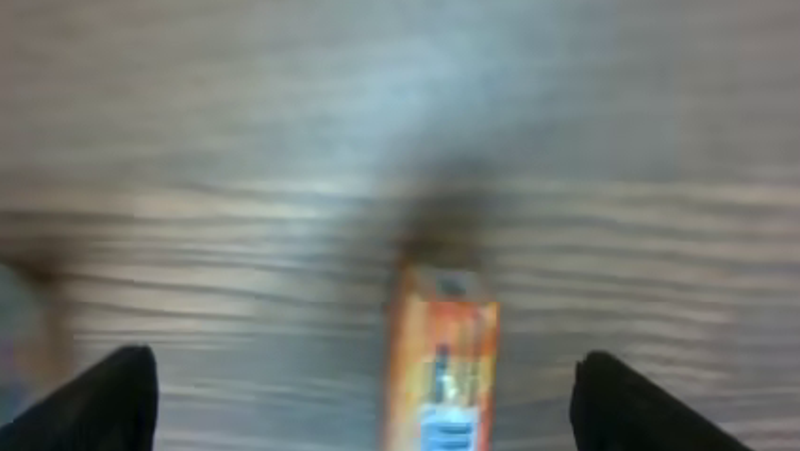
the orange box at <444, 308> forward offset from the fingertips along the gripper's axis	51 mm
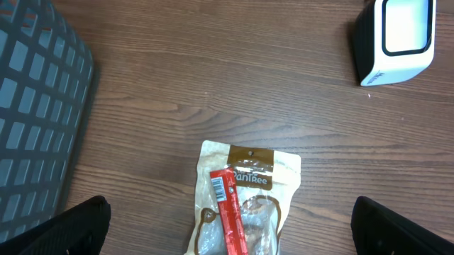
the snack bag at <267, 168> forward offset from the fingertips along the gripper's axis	210 mm
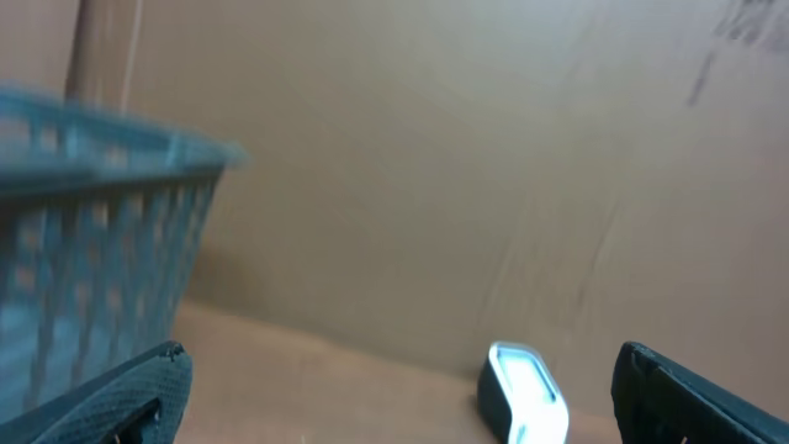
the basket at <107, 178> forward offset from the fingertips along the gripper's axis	139 mm
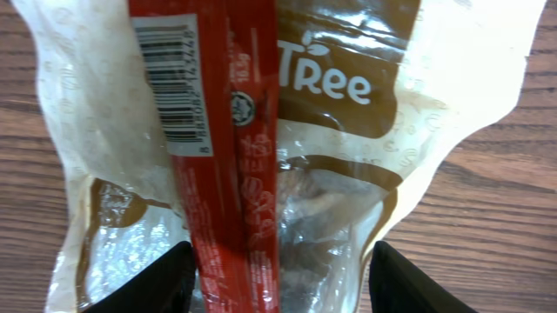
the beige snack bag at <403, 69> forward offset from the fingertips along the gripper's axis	28 mm
